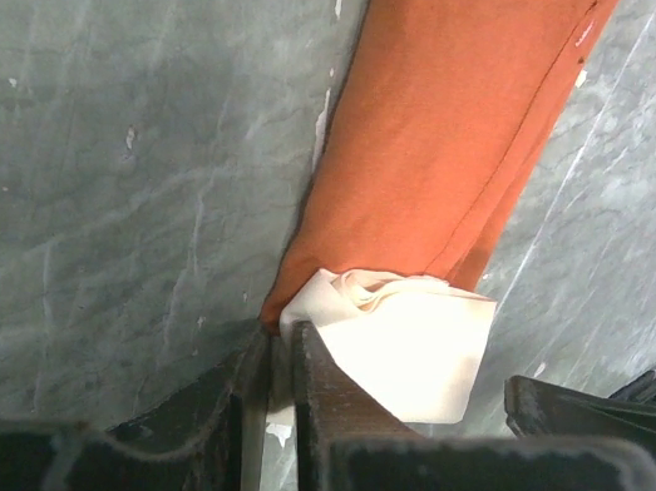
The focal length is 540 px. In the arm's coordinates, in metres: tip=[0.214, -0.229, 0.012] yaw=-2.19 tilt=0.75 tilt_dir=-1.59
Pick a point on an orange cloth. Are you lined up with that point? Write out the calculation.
Orange cloth: pixel (481, 30)
Going straight down, the gripper lands at: (268, 320)
Error right in the image ≈ 0.056 m
Error up in the image ≈ 0.074 m
Image right, in the arm's axes = (cos(yaw), sin(yaw)) = (cos(-2.19), sin(-2.19)) = (-0.580, -0.814)
Image up, in the arm's axes = (-sin(yaw), cos(yaw)) = (0.814, -0.580)
Move = error right × image right + error up × image up = 0.056 × (-0.580, -0.814) + 0.074 × (0.814, -0.580) = (0.028, -0.089) m
Target = tip + move = (0.214, -0.229) + (0.028, -0.089) = (0.242, -0.318) m
Length of the move = √(0.028² + (-0.089)²) = 0.093 m
Lined up (within 0.02 m)? 0.093 ≥ 0.02, so no
